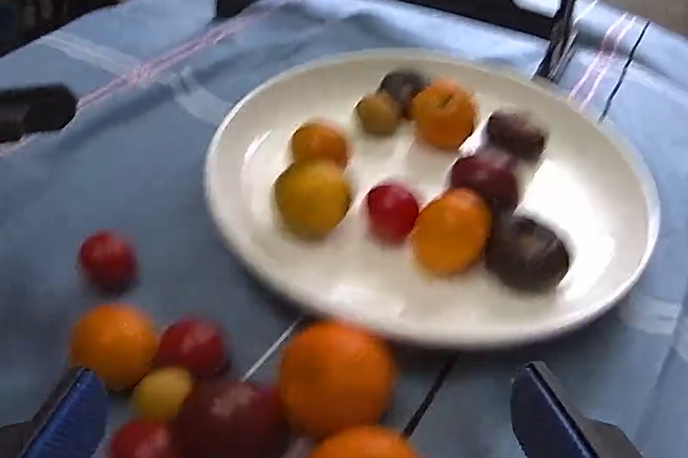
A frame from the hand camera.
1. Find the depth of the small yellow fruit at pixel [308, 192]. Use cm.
~26.2cm
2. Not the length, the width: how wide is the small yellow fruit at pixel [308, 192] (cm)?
~3.7cm
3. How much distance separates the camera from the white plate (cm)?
~30.1cm
